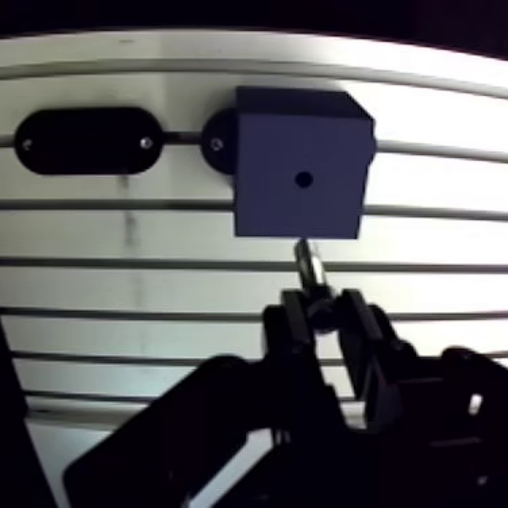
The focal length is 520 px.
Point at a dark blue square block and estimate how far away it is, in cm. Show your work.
Location: (307, 127)
Opposite edges: (236, 161), (368, 165)
Apparent size = √((368 − 236)² + (165 − 161)²) = 132 px
True size ≈ 7.4 cm
Depth = focal length × true size ÷ apparent size = 520 × 7.4 ÷ 132 = 29.2 cm
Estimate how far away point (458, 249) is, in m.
0.392
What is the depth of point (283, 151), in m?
0.277
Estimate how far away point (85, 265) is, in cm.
39.6
